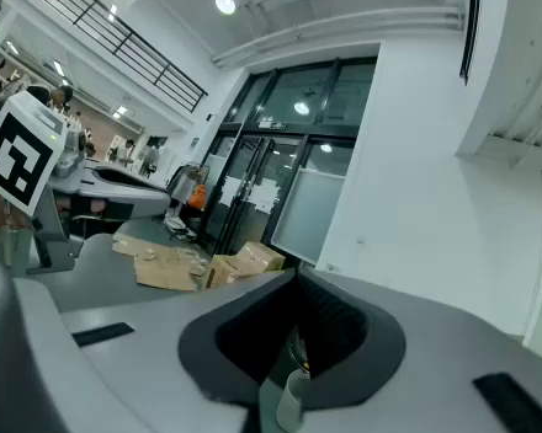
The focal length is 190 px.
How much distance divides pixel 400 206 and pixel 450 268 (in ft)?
2.570

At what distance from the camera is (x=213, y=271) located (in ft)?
6.850

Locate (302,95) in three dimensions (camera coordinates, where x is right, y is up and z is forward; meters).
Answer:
(0.564, 2.344, 3.090)

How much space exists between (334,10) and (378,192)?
3.583 meters

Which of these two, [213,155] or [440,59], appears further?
[213,155]

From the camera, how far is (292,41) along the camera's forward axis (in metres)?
2.825

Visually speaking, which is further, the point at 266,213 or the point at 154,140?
the point at 154,140

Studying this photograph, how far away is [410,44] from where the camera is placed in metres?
1.614

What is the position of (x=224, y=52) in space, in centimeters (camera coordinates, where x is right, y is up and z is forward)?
(-148.9, 453.0, 401.9)

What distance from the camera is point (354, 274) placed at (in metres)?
1.780

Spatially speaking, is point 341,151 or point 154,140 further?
point 154,140

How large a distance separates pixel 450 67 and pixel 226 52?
5.067 m

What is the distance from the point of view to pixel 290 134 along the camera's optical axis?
114.89 inches

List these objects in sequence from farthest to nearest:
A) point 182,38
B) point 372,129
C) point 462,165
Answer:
1. point 182,38
2. point 372,129
3. point 462,165

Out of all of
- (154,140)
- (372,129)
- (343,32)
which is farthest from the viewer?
(154,140)

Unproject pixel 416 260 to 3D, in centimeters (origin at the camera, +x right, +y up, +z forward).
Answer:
(134.9, -47.1, 145.8)

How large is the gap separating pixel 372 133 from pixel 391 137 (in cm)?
23.1

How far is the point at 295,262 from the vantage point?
2564 mm

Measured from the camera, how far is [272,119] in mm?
3239

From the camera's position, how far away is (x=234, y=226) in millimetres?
3246

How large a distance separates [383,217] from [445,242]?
2.172ft

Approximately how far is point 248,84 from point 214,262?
4.333 meters

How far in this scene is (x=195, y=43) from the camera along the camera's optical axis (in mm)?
3644
